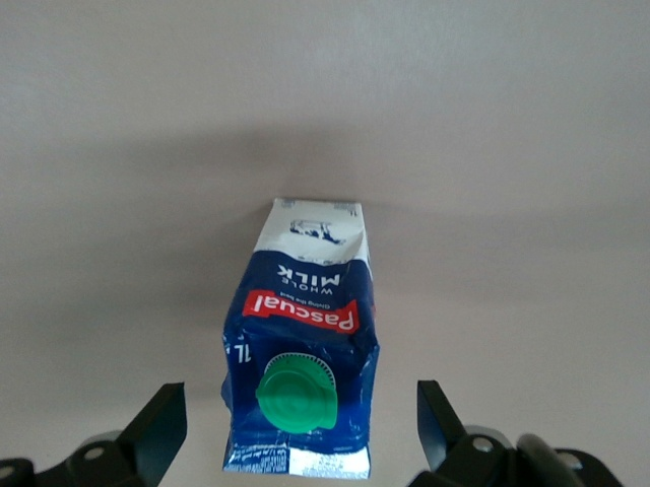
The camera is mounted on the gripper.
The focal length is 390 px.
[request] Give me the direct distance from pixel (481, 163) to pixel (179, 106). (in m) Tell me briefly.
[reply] I'd say 0.254 metres.
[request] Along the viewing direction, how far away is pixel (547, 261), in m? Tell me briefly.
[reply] Close to 0.364 metres.
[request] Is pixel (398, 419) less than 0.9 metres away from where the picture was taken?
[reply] yes
